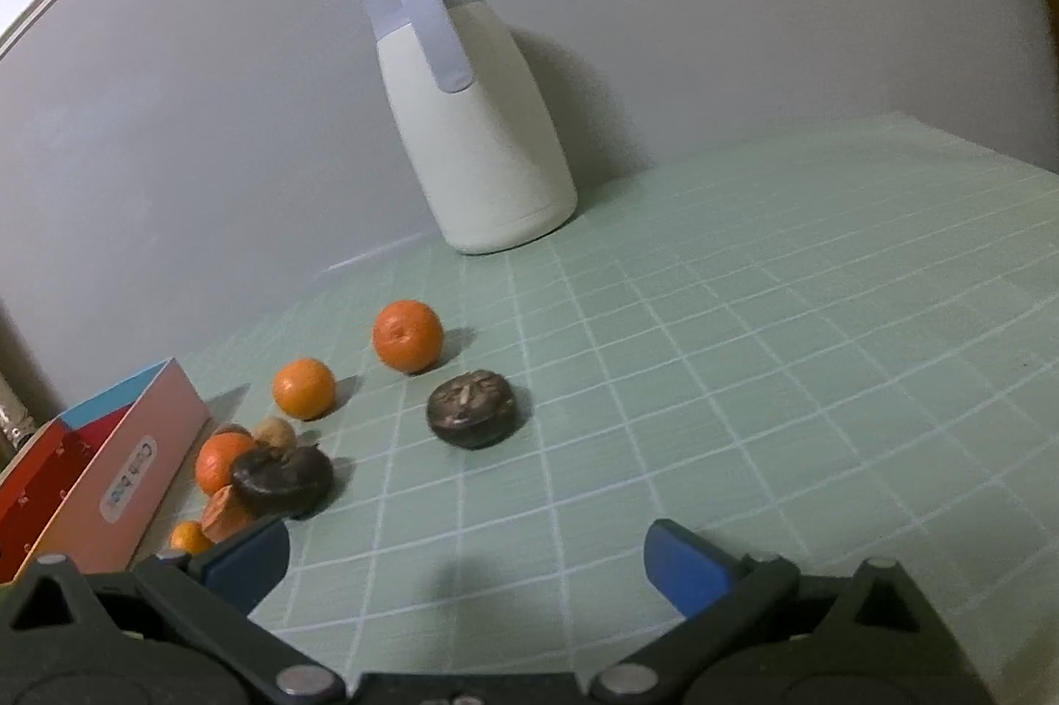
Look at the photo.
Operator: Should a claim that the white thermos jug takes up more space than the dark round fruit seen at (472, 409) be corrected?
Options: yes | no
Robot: no
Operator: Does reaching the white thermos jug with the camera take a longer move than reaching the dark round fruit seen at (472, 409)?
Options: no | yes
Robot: yes
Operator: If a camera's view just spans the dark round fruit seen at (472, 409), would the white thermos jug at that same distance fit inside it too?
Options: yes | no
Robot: no
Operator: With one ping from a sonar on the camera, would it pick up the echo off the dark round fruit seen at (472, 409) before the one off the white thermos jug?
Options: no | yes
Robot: yes
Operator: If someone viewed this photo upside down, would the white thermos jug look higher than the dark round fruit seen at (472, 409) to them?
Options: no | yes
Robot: no
